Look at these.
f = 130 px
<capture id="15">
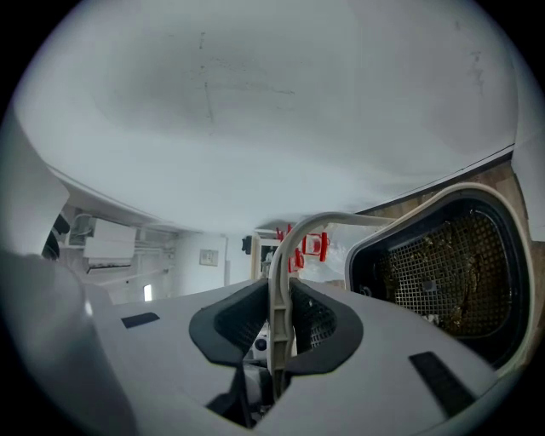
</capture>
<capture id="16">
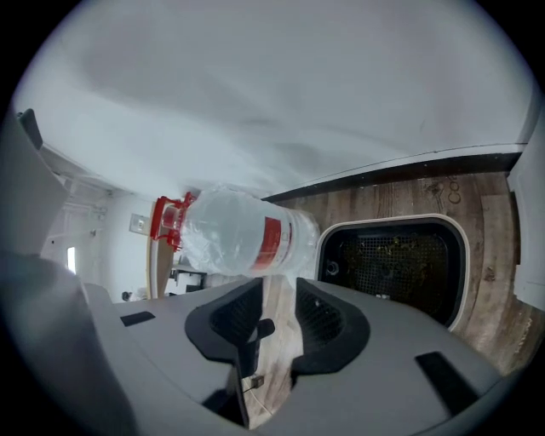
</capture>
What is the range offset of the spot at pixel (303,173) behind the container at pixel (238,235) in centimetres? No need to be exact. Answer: 10
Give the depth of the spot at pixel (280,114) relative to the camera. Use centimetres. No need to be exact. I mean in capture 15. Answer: 20
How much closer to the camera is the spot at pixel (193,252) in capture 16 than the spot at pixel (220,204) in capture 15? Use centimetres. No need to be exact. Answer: 48
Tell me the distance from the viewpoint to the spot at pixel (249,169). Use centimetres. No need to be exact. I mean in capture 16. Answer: 47
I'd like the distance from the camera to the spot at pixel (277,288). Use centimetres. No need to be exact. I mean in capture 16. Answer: 60
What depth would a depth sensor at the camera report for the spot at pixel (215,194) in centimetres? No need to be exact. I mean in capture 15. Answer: 62
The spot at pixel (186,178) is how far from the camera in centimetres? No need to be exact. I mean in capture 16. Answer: 68
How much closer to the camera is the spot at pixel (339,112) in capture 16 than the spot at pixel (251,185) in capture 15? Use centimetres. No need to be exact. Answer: 34
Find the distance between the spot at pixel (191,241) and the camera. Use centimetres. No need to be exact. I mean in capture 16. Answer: 30
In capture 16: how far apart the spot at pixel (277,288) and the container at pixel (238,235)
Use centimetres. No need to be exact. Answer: 43
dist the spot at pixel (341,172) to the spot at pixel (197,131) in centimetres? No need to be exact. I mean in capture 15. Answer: 42
